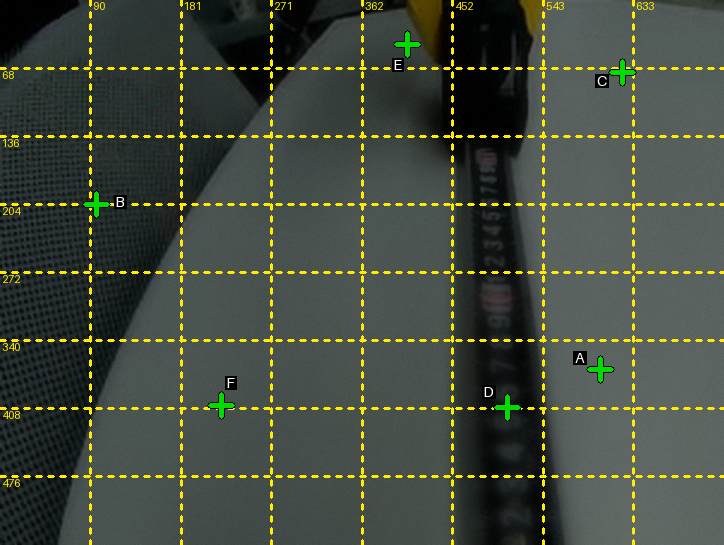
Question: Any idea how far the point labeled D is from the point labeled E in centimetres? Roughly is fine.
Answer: Looks like 39 cm.

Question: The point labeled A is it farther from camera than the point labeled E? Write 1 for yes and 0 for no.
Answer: 0

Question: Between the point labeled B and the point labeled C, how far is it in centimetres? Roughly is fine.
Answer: About 38 cm apart.

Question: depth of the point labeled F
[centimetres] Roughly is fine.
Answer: It's about 19 cm away.

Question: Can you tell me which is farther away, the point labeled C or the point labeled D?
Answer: The point labeled C is further away.

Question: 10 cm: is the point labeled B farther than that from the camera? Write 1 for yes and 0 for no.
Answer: 1

